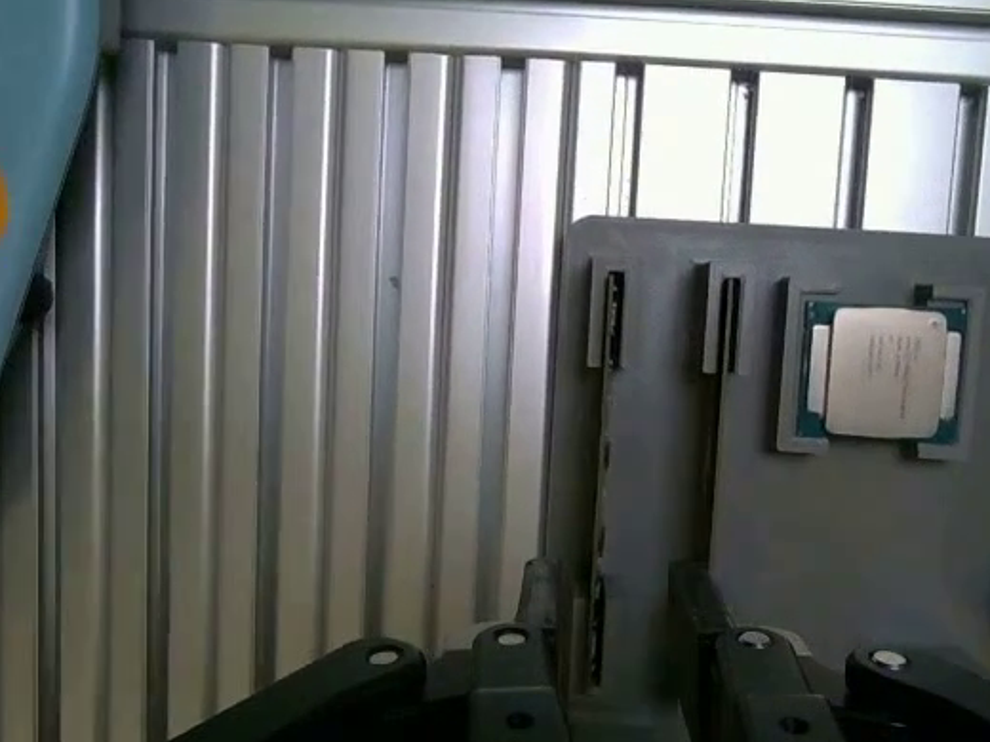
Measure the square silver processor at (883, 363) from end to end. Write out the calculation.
Real size: about 4.2 cm
Edge pixels: (883, 309), (883, 438)
Size in pixels = 438 - 309 = 129 px
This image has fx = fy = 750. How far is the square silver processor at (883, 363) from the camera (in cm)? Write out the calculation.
Depth = focal length * real size / size in pixels = 750 * 4.2 / 129 = 24.4 cm
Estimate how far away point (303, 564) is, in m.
0.27
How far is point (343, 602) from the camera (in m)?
0.27
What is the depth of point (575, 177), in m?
0.26
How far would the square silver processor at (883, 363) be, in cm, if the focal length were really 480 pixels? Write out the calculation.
Depth = focal length * real size / size in pixels = 480 * 4.2 / 129 = 15.6 cm
